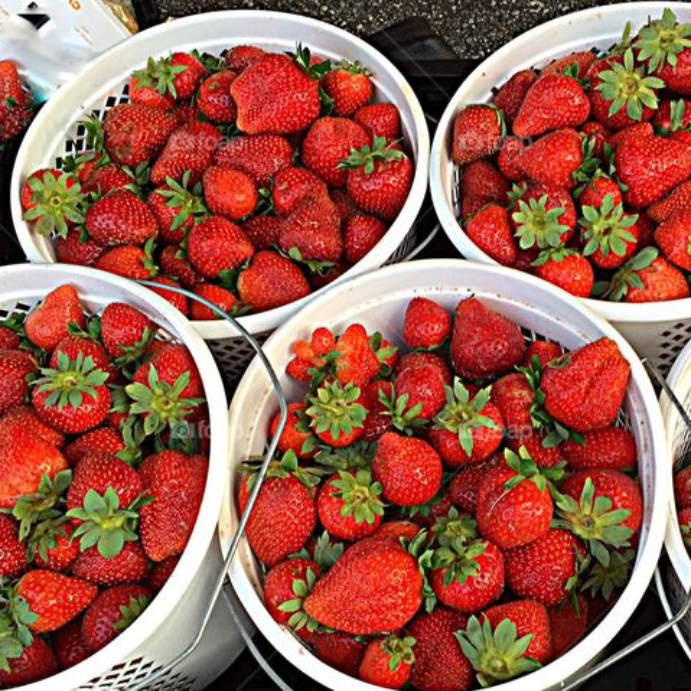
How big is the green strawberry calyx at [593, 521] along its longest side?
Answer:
I'd put the green strawberry calyx at [593, 521] at 3.9 cm.
